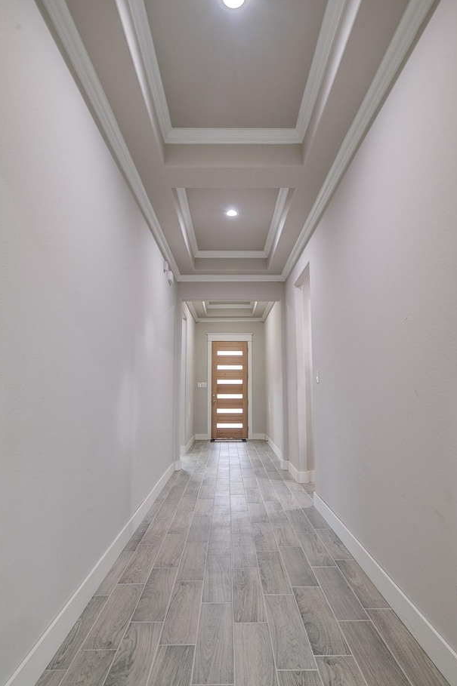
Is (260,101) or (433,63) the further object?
(260,101)

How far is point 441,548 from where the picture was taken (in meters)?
1.46

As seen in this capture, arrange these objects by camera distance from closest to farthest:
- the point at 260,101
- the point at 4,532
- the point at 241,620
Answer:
the point at 4,532 < the point at 241,620 < the point at 260,101

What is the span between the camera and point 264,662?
59.9 inches

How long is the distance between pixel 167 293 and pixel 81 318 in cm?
279

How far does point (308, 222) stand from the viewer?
3.62 meters

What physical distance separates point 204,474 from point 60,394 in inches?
145

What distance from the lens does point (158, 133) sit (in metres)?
2.50

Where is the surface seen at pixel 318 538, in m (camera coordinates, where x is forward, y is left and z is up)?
(2.82, -0.66, -1.43)

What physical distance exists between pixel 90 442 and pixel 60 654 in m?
0.87

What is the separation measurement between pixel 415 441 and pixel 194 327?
707cm

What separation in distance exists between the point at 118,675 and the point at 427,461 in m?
1.45

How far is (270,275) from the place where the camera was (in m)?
5.40

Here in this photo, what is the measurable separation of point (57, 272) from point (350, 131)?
6.24ft

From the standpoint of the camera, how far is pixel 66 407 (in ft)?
5.60

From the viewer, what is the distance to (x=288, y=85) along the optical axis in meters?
2.30

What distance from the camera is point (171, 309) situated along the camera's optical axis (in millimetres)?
5006

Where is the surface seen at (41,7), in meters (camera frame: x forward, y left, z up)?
(1.48, 0.73, 1.30)

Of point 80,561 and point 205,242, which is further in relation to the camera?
point 205,242

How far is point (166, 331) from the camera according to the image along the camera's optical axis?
181 inches

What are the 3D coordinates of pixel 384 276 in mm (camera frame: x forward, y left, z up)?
(2005, -813, 346)

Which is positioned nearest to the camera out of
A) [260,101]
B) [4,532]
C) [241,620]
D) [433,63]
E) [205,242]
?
[4,532]

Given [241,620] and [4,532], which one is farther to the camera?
[241,620]
